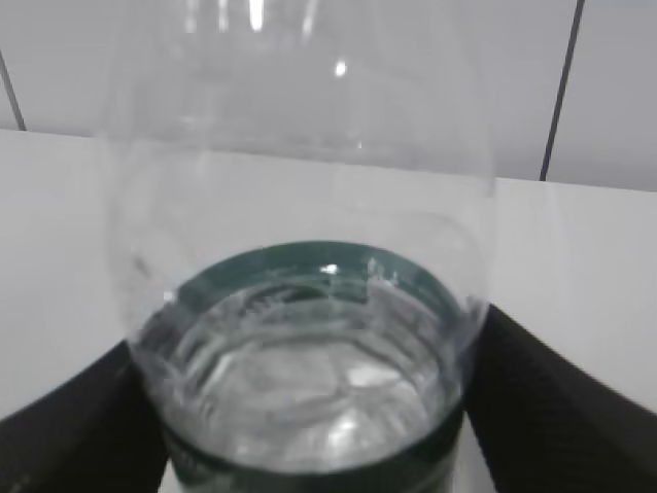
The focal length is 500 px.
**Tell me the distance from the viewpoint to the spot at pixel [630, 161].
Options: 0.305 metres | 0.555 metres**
0.305 metres

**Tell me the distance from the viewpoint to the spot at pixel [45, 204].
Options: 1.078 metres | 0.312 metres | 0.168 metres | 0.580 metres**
0.312 metres

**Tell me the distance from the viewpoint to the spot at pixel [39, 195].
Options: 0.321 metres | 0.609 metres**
0.321 metres

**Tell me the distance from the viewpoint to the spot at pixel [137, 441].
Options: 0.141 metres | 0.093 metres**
0.093 metres

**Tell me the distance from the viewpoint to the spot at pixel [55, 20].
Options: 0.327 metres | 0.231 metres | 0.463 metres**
0.327 metres

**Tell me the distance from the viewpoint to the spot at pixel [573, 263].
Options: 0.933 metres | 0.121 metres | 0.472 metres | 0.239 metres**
0.239 metres

